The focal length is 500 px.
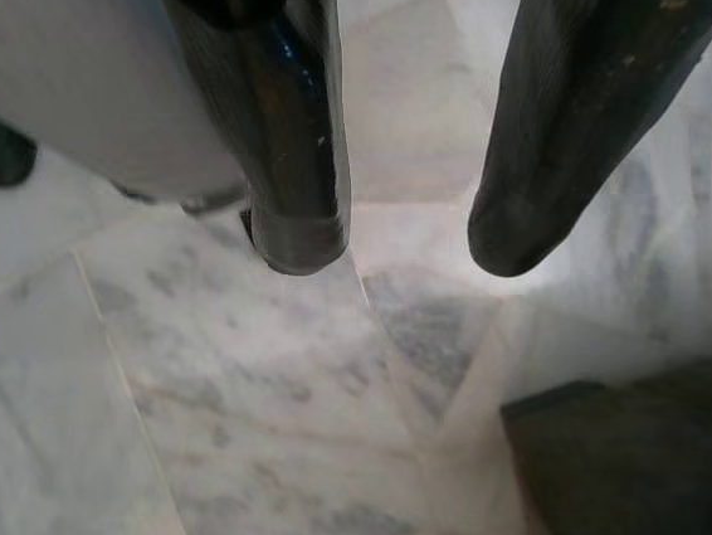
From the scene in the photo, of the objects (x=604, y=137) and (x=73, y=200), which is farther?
(x=73, y=200)

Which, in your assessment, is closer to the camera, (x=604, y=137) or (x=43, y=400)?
(x=604, y=137)

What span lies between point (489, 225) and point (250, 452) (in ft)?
2.05

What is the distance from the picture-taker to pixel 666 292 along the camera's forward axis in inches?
26.55

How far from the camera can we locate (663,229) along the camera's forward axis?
2.178 feet

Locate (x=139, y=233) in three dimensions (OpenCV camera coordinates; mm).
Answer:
(-262, -41, 607)

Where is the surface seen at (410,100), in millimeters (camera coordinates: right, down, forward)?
(68, -209, 616)

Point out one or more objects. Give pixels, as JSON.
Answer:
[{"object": "sofa", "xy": [645, 467]}]

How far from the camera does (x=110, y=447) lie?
2.059 feet

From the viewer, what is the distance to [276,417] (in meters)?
0.64

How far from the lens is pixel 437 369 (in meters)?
0.65

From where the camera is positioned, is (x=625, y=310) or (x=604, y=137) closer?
(x=604, y=137)

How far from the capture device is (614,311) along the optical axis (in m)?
0.67

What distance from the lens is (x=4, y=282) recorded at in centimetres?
59.9

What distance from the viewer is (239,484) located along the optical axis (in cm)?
64.5

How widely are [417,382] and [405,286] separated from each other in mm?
127

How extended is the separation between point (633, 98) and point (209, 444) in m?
0.67

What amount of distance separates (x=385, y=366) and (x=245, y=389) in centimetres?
17.9
